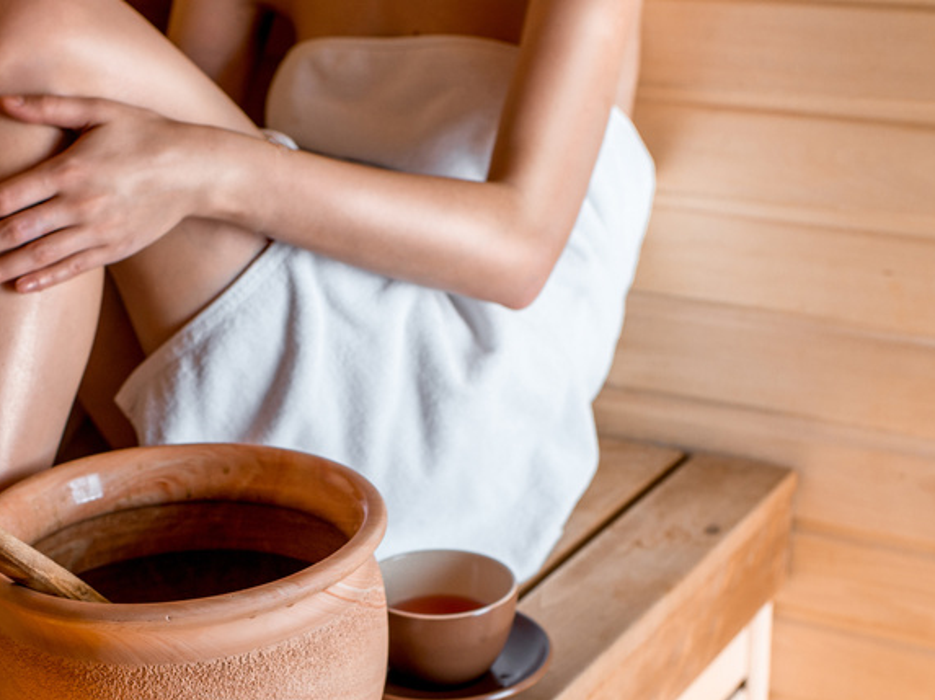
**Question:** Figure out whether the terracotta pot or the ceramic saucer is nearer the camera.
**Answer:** the terracotta pot

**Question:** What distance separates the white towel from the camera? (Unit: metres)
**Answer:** 1.51m

